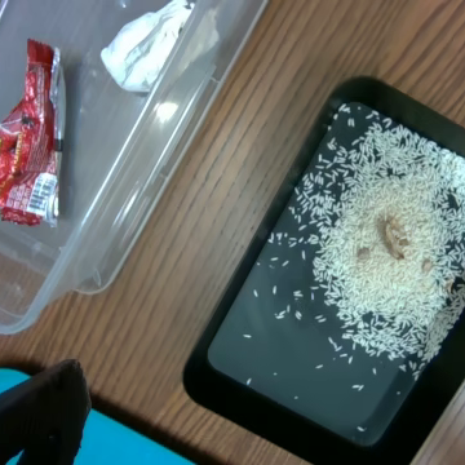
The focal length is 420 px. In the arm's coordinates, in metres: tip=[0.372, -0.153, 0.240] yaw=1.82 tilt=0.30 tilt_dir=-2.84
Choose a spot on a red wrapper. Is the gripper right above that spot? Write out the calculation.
Red wrapper: pixel (8, 181)
Where the gripper would land: (290, 234)
Offset right in the image ≈ -0.206 m
Offset up in the image ≈ 0.042 m
Image right, in the arm's axes = (cos(yaw), sin(yaw)) = (cos(1.82), sin(1.82)) = (-0.247, 0.969)
Image up, in the arm's axes = (-sin(yaw), cos(yaw)) = (-0.969, -0.247)
Move = offset right × image right + offset up × image up = -0.206 × (-0.247, 0.969) + 0.042 × (-0.969, -0.247) = (0.010, -0.210) m
New position = tip + move = (0.372, -0.153) + (0.010, -0.210) = (0.382, -0.363) m
Distance to move = √(0.010² + (-0.210)²) = 0.210 m
Lined up (within 0.02 m)? 0.210 ≥ 0.02, so no
